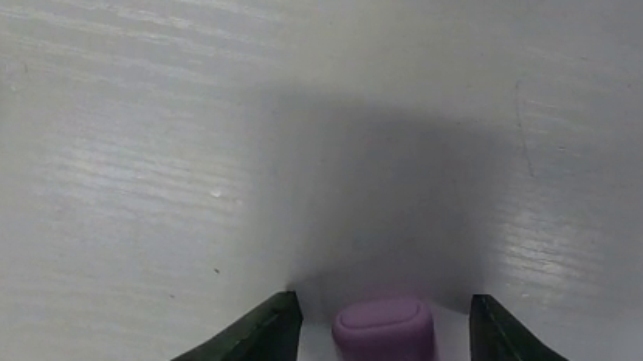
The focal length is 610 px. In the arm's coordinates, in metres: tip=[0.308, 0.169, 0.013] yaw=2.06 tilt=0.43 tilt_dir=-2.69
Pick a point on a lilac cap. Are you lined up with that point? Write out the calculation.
Lilac cap: pixel (386, 341)
Going straight down, the gripper lands at: (381, 307)
Offset right in the image ≈ 0.002 m
Offset up in the image ≈ 0.001 m
Image right, in the arm's axes = (cos(yaw), sin(yaw)) = (cos(2.06), sin(2.06)) = (-0.470, 0.883)
Image up, in the arm's axes = (-sin(yaw), cos(yaw)) = (-0.883, -0.470)
Move = offset right · image right + offset up · image up = 0.002 · (-0.470, 0.883) + 0.001 · (-0.883, -0.470) = (-0.002, 0.001) m
New position = tip + move = (0.308, 0.169) + (-0.002, 0.001) = (0.306, 0.170) m
Length of the move = √((-0.002)² + 0.001²) = 0.002 m
Lined up (within 0.02 m)? 0.002 < 0.02, so yes
